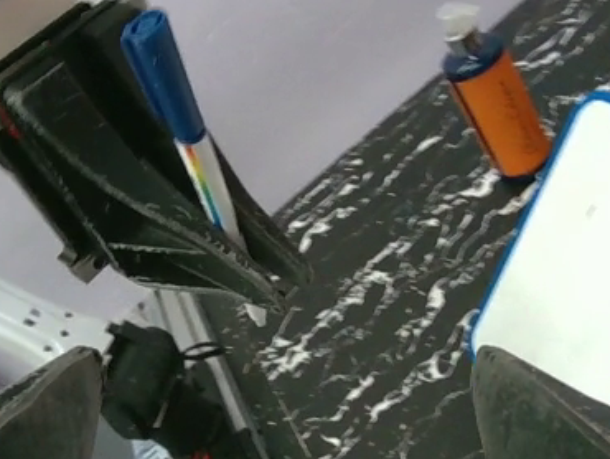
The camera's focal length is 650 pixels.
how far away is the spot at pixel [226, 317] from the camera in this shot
76 centimeters or so.
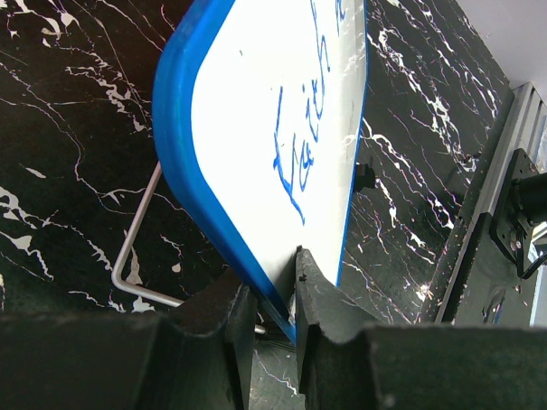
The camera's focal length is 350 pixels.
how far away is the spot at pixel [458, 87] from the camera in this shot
50 centimeters or so.
